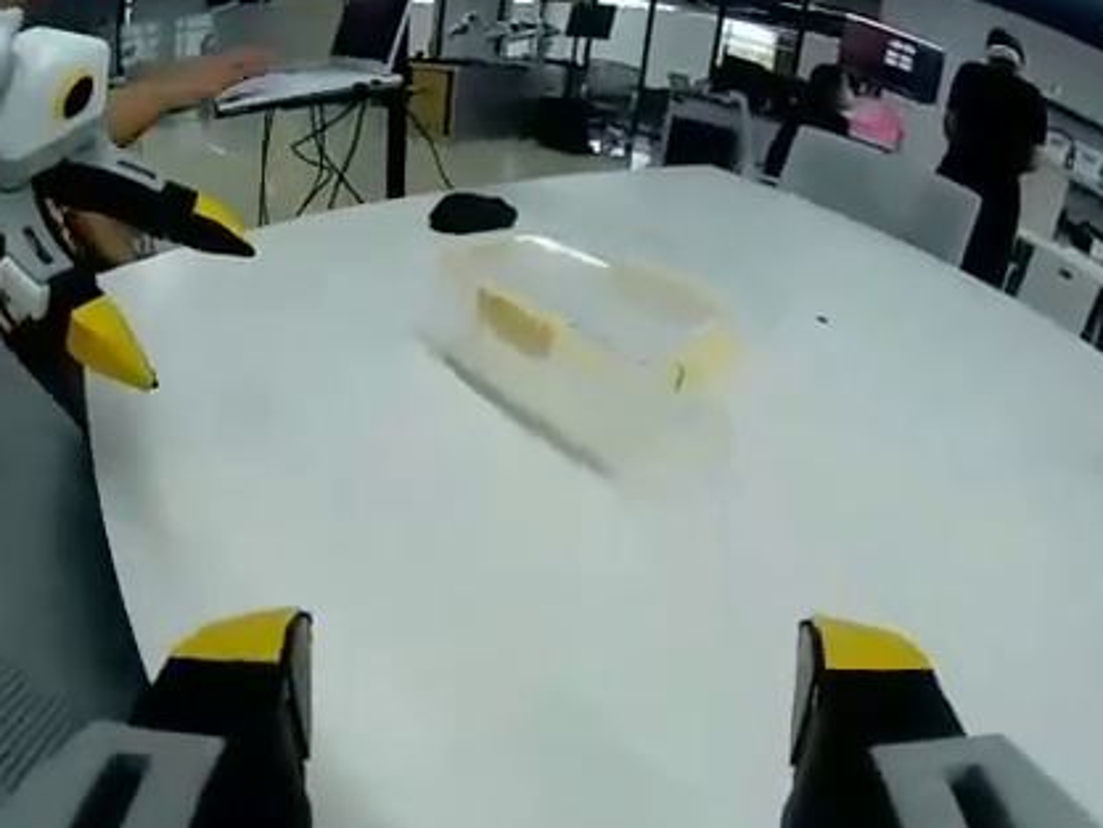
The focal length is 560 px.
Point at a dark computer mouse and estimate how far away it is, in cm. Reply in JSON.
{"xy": [461, 215], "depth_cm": 60.0}
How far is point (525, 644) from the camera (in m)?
0.207
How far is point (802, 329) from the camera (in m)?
0.495
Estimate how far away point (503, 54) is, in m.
5.138
